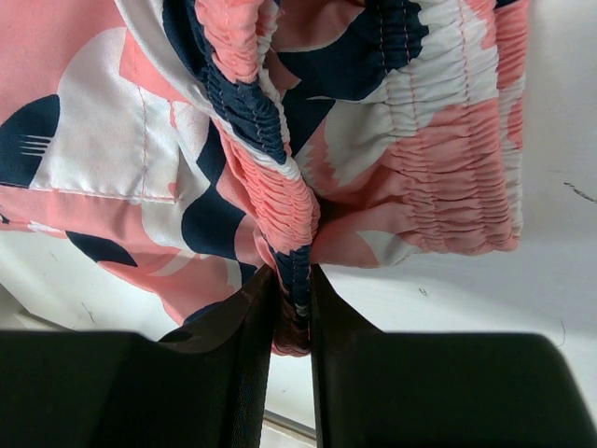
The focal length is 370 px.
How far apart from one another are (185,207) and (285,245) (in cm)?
5.5

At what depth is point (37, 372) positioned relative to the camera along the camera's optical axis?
0.031m

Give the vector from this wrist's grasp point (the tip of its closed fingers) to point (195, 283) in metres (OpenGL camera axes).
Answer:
(-0.046, -0.010, -0.021)

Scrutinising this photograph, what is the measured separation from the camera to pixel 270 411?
13.38 inches

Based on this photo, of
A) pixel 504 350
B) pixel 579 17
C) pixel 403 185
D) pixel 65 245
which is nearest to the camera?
pixel 504 350

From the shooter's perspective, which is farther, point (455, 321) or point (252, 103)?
point (455, 321)

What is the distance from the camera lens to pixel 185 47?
0.091 metres

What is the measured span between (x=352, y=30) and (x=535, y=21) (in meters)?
0.043

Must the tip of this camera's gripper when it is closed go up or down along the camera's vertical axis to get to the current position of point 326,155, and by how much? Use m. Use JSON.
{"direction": "up", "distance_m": 0.039}

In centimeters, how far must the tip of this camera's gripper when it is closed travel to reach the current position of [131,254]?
8.0

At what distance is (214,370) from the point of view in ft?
0.164

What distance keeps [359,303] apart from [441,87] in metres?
0.117

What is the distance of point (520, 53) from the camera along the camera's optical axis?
0.085 m

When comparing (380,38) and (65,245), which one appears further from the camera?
(65,245)

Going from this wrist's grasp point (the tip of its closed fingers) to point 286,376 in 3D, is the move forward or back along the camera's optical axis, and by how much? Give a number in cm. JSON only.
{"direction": "forward", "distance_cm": 12.6}

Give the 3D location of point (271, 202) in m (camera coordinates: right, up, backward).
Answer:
(-0.010, 0.006, -0.109)

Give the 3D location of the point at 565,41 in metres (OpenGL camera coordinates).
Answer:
(0.061, 0.043, -0.086)

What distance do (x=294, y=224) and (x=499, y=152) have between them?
0.059 metres

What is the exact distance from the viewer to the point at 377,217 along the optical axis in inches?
4.71

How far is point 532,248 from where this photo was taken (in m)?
0.121

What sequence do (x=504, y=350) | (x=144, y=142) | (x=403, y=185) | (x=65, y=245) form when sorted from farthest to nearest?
1. (x=65, y=245)
2. (x=144, y=142)
3. (x=403, y=185)
4. (x=504, y=350)

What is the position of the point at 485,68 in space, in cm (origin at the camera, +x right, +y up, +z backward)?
(4.3, 3.7, -8.7)

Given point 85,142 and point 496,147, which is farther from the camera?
point 85,142

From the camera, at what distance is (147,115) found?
13.4cm

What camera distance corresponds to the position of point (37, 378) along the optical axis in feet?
0.102

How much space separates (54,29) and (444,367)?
0.157 meters

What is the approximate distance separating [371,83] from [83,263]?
33.6 cm
